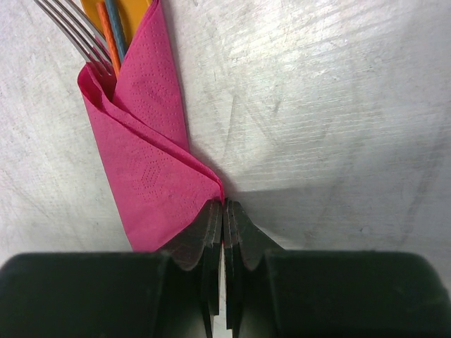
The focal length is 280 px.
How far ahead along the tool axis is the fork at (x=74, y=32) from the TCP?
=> Roughly 8.1 centimeters.
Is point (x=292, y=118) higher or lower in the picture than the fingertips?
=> Higher.
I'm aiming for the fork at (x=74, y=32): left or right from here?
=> left
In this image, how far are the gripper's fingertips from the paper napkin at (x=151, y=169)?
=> About 4.2 centimeters.
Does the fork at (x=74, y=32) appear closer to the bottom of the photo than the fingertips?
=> No.
